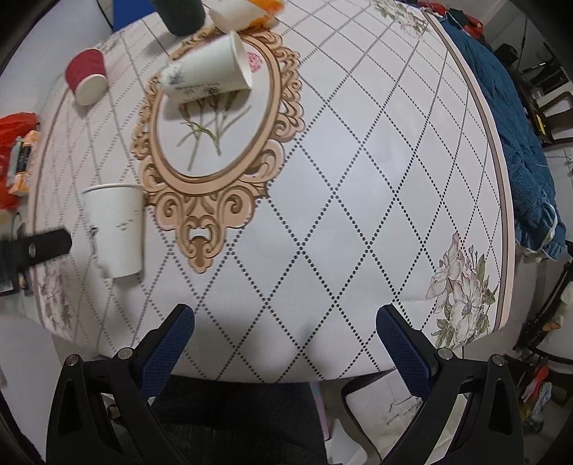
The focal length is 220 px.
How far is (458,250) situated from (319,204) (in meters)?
0.19

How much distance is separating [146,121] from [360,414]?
2.739 ft

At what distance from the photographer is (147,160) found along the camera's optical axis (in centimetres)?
21.7

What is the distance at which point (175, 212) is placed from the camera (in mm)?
217

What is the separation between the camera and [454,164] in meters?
0.21

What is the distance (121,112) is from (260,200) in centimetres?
26.3

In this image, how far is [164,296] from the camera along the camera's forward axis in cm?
21.7

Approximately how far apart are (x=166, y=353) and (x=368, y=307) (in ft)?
0.64

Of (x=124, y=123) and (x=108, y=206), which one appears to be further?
(x=124, y=123)

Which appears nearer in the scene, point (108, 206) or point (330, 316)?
point (108, 206)

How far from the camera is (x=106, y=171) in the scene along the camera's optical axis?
217 millimetres

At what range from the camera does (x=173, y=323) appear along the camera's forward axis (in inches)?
3.49

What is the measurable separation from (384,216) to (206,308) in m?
0.21

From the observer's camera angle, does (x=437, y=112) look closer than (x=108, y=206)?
No

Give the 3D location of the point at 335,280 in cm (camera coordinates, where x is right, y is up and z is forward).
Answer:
(5.0, -3.7, 21.5)

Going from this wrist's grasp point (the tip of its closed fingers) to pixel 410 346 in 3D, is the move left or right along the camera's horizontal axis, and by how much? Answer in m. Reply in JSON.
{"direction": "right", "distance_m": 0.049}

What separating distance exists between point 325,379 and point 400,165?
0.26 m

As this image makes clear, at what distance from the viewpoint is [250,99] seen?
0.22 m

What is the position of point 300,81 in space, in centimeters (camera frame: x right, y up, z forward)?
(1.8, 19.4, 21.5)

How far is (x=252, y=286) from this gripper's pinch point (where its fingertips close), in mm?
93

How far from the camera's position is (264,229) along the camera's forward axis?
21.6cm

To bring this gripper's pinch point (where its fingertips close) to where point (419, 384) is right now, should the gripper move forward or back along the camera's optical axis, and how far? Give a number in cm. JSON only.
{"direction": "back", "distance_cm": 7.0}

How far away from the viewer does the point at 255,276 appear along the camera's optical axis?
0.22m

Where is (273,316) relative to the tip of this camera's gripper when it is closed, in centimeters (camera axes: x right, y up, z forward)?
(-1.3, -3.8, 8.6)

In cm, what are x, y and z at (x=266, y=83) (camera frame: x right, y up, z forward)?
(-2.2, 18.9, 21.5)
